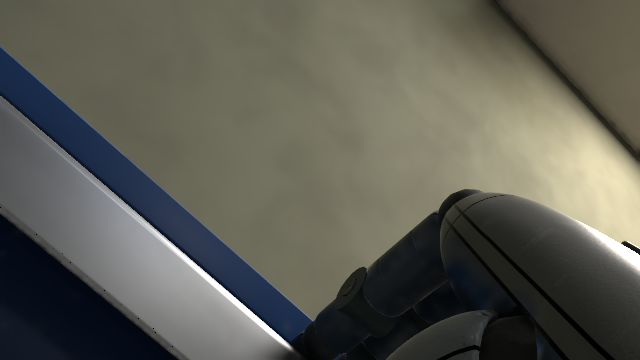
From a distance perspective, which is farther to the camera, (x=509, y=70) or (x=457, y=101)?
(x=509, y=70)

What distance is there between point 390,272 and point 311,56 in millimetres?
879

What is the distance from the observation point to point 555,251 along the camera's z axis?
8.5cm

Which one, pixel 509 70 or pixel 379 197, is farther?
pixel 509 70

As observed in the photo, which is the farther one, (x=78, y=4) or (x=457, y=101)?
(x=457, y=101)

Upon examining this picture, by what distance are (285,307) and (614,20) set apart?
4.724 ft

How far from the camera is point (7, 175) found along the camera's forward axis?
13.2cm

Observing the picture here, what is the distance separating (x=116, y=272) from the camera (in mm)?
136

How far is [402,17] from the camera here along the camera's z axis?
3.881 ft

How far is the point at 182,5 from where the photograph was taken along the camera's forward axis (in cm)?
86.4

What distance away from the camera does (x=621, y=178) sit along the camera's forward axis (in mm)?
1428

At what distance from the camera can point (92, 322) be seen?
159mm

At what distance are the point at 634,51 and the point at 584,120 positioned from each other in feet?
0.712

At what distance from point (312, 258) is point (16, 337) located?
26.16 inches

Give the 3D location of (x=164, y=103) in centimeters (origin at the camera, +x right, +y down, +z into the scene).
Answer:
(-24.1, -11.8, 77.4)

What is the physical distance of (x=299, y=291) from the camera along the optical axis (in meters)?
0.768

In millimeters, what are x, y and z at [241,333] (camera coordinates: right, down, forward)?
(-23, 45, 147)

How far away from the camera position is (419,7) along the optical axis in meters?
1.236

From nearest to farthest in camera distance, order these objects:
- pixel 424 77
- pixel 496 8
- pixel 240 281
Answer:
pixel 240 281 → pixel 424 77 → pixel 496 8

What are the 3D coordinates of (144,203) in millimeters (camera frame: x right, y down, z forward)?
(-75, 10, 215)

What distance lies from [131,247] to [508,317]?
0.102 metres

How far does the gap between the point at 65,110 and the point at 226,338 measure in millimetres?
130

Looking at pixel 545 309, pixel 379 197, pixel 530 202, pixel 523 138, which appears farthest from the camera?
pixel 523 138
